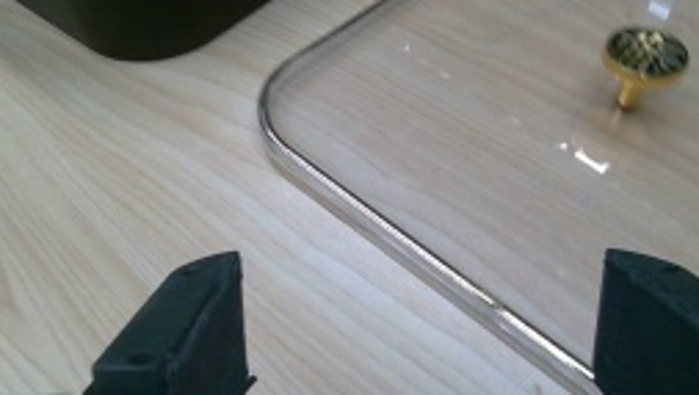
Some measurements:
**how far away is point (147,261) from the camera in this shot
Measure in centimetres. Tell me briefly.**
I'd estimate 22.4cm.

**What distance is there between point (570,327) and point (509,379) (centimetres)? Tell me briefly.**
Close to 3.0cm.

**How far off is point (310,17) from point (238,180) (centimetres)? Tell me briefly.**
~10.9cm

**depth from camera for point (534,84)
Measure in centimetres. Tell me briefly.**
27.5cm or so.

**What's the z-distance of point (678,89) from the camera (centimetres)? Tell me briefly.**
I'd say 26.8cm.

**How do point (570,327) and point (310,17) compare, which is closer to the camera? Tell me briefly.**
The closer one is point (570,327).

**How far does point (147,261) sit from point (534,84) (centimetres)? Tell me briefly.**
I get 18.3cm.

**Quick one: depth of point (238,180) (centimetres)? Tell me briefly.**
24.6cm from the camera.

